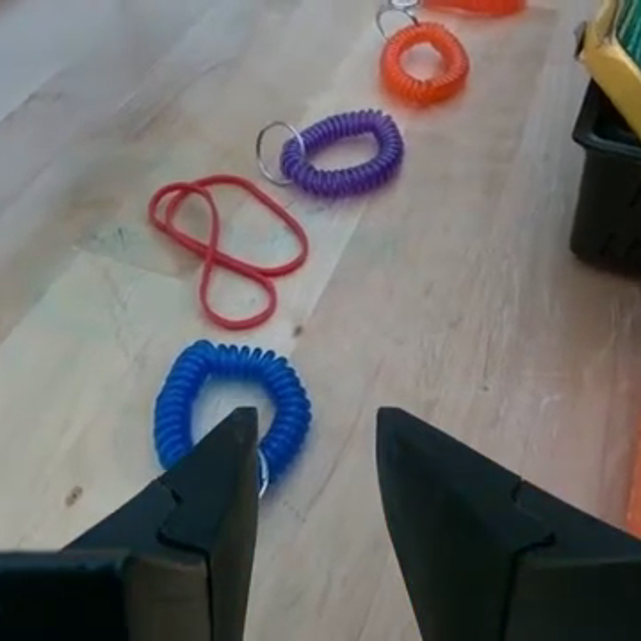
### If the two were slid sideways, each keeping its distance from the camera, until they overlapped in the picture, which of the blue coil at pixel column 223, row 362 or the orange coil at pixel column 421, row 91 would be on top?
the blue coil

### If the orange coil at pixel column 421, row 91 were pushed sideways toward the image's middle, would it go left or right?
left

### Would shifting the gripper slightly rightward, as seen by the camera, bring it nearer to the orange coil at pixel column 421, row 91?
yes

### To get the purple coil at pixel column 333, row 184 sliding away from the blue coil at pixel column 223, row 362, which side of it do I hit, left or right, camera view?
left

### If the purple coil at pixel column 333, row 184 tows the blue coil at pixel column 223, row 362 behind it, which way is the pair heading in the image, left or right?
right

